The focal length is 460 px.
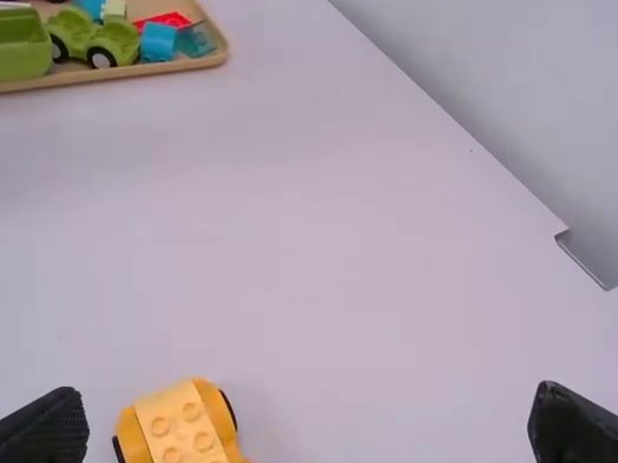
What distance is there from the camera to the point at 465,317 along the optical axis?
1.155 feet

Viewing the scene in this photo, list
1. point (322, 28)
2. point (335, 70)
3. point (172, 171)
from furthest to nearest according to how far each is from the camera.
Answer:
point (322, 28) > point (335, 70) > point (172, 171)

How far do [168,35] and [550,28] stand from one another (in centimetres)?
37.2

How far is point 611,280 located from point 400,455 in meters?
0.270

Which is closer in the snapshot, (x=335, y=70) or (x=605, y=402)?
(x=605, y=402)

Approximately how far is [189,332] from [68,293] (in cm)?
8.4

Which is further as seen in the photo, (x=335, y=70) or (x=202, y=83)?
(x=335, y=70)

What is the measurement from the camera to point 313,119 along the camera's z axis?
18.76 inches

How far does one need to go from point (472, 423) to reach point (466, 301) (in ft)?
0.320

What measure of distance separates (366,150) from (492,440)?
0.913 feet

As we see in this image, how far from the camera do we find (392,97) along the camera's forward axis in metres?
0.533

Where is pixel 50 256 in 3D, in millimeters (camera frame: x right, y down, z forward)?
(-180, 17, 316)

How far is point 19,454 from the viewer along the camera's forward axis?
0.073m

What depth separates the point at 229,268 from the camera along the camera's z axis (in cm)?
33.9

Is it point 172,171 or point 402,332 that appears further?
point 172,171

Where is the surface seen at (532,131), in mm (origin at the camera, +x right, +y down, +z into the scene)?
(231, -104, 481)

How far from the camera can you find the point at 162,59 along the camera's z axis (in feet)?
1.562

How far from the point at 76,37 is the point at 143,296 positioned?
0.954 feet

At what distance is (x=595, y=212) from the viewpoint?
0.446m

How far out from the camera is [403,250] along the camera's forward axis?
15.14 inches

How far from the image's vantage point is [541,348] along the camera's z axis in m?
0.348

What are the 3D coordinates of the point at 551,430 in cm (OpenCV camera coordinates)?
(4.6, 3.8, 8.6)

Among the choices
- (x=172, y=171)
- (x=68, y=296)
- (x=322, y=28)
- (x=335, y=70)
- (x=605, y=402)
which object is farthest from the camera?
(x=322, y=28)
